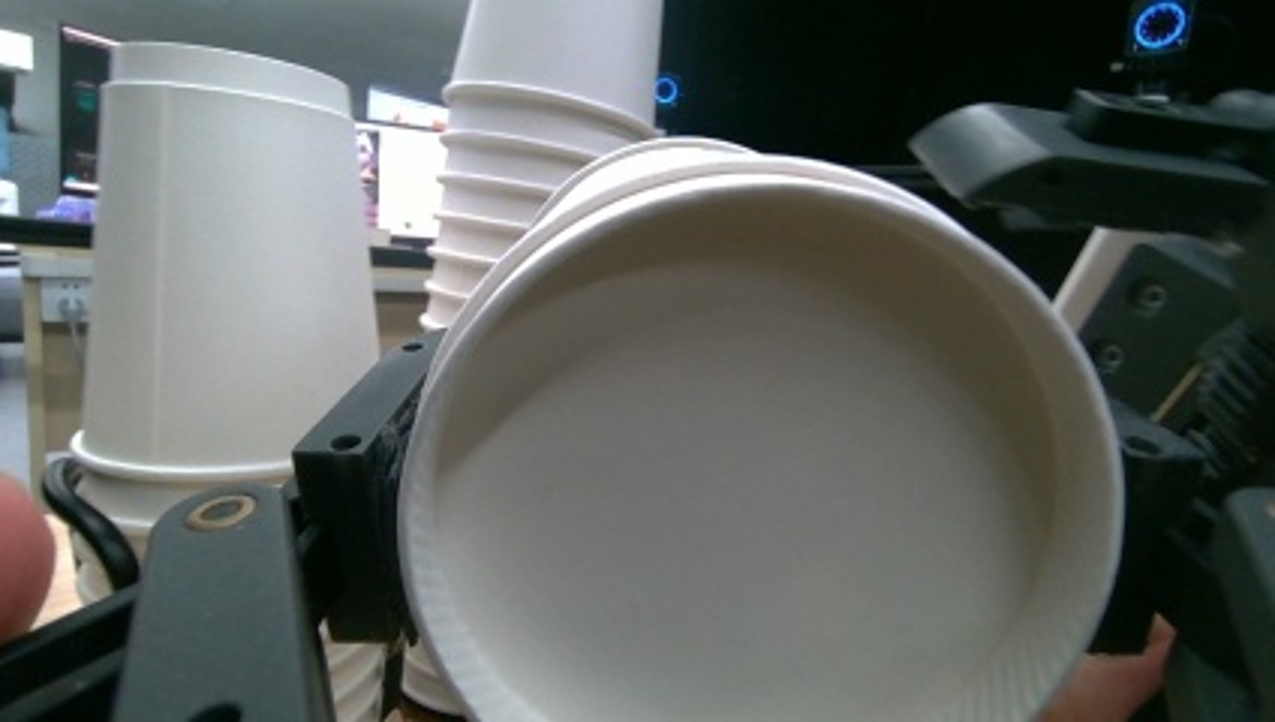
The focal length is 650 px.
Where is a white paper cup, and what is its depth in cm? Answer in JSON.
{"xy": [569, 46], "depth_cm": 23.1}
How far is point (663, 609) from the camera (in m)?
0.074
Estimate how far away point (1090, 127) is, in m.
0.085
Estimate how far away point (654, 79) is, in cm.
25.9
